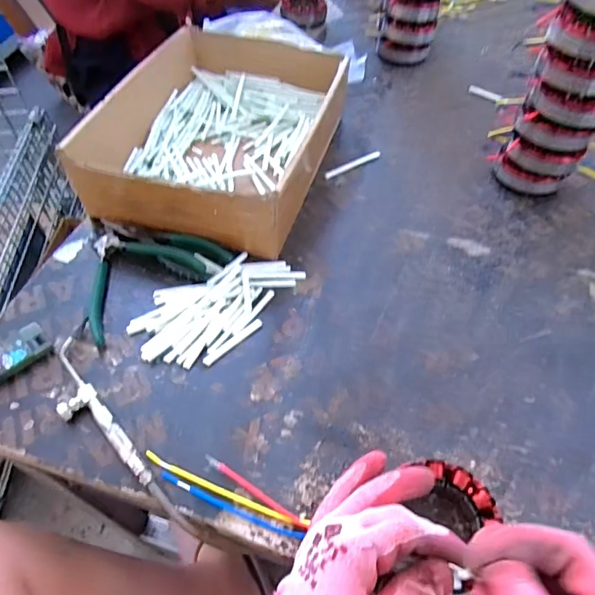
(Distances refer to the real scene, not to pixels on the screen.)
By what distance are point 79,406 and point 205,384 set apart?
0.10 m

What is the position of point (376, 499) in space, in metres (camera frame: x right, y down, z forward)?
(0.053, 0.135, 0.307)

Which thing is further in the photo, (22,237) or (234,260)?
(22,237)

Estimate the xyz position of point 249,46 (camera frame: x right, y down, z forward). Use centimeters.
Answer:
(-7.0, -36.7, 67.8)

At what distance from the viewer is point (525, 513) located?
347 mm

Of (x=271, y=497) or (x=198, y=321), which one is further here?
(x=198, y=321)

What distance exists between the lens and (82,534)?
84.6 centimetres

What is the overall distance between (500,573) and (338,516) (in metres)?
0.11

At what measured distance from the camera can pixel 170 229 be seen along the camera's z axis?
1.658ft

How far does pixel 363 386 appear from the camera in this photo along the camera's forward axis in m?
0.41

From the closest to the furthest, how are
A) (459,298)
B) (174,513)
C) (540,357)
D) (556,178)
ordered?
1. (174,513)
2. (540,357)
3. (459,298)
4. (556,178)

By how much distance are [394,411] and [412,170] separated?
0.34 metres

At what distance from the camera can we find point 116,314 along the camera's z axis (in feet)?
1.48

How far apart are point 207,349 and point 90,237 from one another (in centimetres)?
20.3

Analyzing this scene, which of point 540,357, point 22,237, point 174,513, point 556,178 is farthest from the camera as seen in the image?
point 22,237

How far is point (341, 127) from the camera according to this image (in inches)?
26.01

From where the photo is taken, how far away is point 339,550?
0.887ft

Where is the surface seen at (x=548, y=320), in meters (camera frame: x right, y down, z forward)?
(0.249, 0.023, 0.460)

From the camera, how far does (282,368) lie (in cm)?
42.0

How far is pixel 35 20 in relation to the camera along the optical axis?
100.0 centimetres

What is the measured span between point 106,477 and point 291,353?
18.4 cm

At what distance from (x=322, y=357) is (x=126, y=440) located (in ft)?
0.60

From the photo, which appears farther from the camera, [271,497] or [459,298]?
[459,298]
